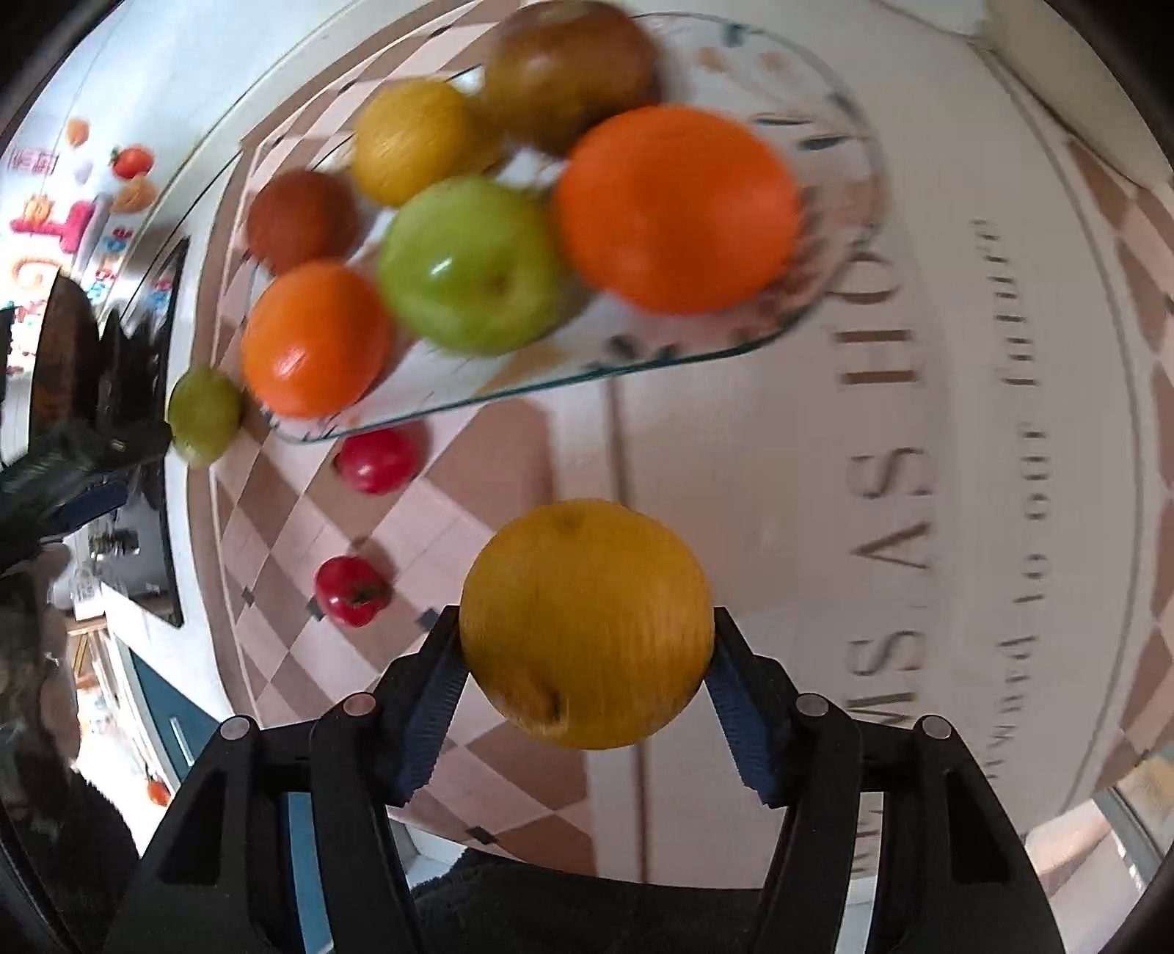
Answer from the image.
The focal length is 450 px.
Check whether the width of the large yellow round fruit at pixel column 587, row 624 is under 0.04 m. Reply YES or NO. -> NO
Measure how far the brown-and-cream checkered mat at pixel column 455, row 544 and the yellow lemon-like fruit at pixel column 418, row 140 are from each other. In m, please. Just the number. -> 0.149
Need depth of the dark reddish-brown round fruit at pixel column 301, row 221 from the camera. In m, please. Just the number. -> 0.135
